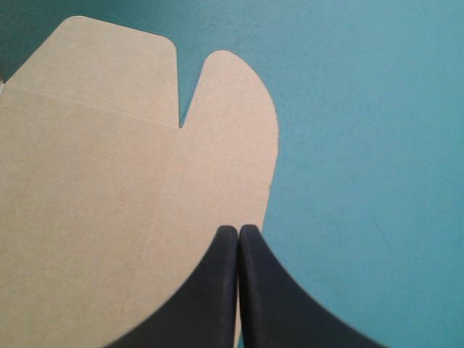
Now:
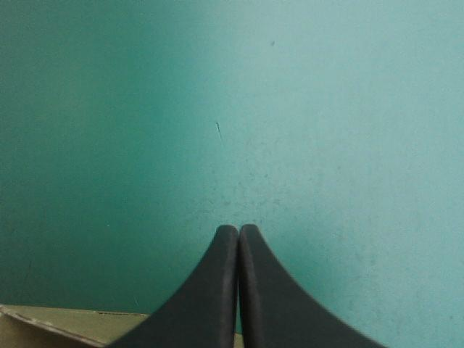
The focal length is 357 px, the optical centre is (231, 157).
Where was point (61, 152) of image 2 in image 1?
out of view
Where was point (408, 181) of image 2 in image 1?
[359, 27]
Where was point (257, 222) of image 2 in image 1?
[255, 36]
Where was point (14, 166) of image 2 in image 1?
out of view
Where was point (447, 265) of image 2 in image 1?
[375, 77]
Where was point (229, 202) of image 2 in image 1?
[236, 21]
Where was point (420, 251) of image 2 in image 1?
[360, 67]
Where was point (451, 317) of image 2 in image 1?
[373, 106]
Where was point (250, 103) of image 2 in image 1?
out of view
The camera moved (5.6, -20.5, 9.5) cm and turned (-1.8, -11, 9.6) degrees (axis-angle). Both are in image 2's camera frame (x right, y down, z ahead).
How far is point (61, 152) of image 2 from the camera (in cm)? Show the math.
Same point in image 1: out of view, so can't triangulate
Depth ~ 32.6 cm
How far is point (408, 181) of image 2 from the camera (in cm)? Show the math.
Same point in image 1: (359, 27)
Lens distortion: small
Without the rotation = (359, 27) rotated by (1.8, 11, -9.6) degrees = (417, -26)
Parallax in y = -26 - 181 = -207 px
Pixels from centre = -26 - 157 = -183 px
Depth = (focal length * move down - pixels from centre * move ahead) / parallax = (357 * (-20.5) - (-183) * 9.5) / (-207) = (-7318.5 - (-1738.5)) / (-207) = -5580 / (-207) = 27.0 cm
